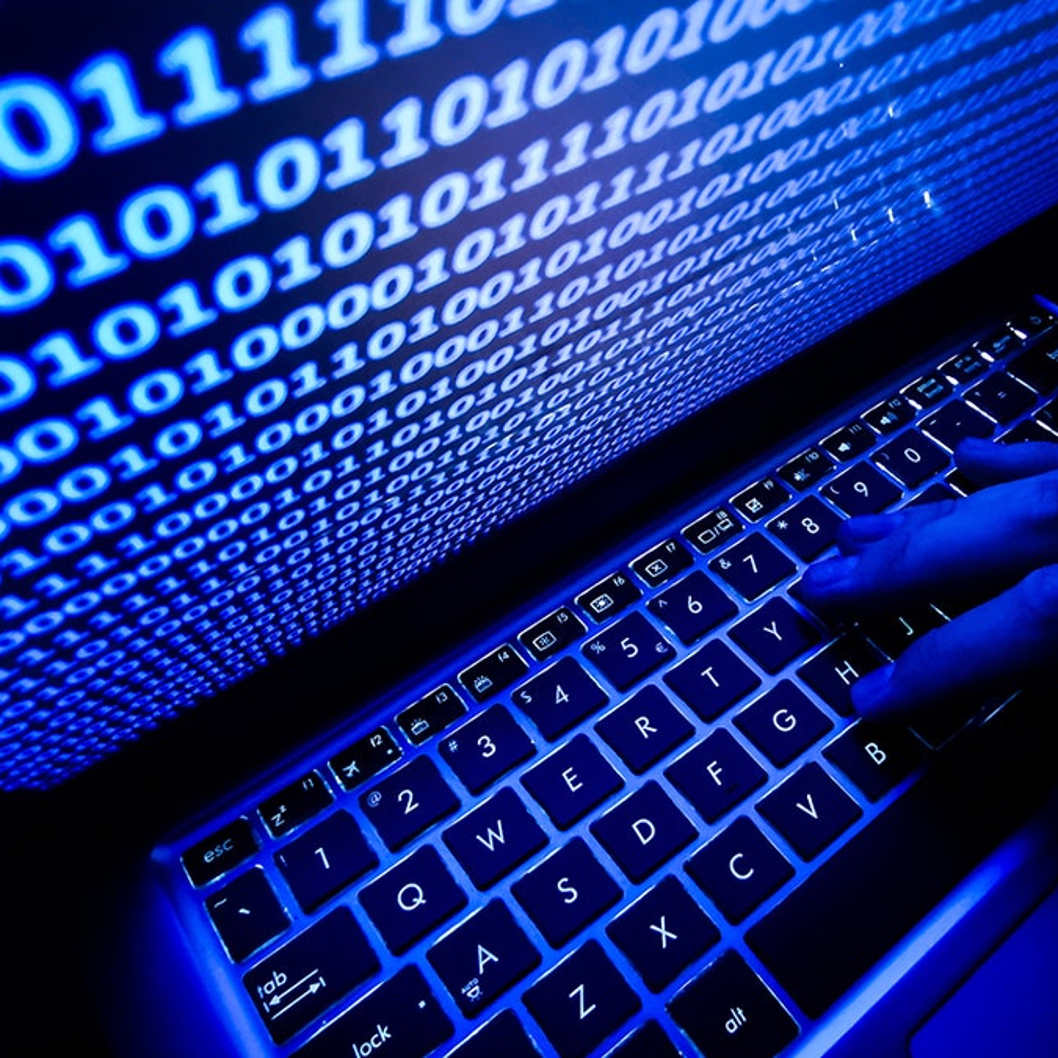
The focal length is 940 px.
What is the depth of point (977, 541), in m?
0.217
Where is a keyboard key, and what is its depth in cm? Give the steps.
Position in the image: (309, 974)
Opposite edges: (260, 1014), (361, 930)
Span in the image = √((361 - 260)² + (1014 - 930)²) = 131 px
True span ≈ 2.3 cm
Distance from the camera = focal length × true span / span in the image = 940 × 2.3 / 131 = 16.5 cm
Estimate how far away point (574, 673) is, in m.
0.200
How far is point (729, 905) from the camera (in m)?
0.175
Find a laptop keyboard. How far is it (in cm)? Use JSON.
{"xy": [674, 770], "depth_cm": 18.9}
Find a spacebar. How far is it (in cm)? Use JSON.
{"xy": [913, 855], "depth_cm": 18.2}
